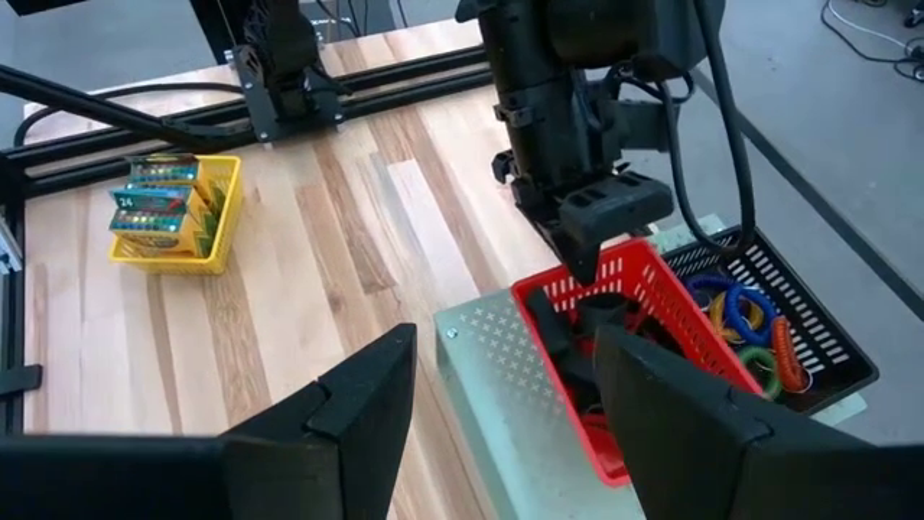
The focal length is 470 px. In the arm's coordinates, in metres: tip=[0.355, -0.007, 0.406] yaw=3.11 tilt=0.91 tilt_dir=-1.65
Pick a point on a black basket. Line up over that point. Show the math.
Black basket: at (832, 358)
Going straight down, the gripper lands at: (447, 501)
Offset right in the image ≈ 0.308 m
Offset up in the image ≈ 0.094 m
Image right, in the arm's axes = (cos(yaw), sin(yaw)) = (cos(3.11), sin(3.11)) = (-1.000, 0.032)
Image up, in the arm's axes = (-sin(yaw), cos(yaw)) = (-0.032, -1.000)
Move = offset right × image right + offset up × image up = 0.308 × (-1.000, 0.032) + 0.094 × (-0.032, -1.000) = (-0.311, -0.084) m
New position = tip + move = (0.355, -0.007) + (-0.311, -0.084) = (0.044, -0.091) m
Length of the move = √((-0.311)² + (-0.084)²) = 0.322 m
Lined up before the move (within 0.02 m)? 0.322 ≥ 0.02, so no
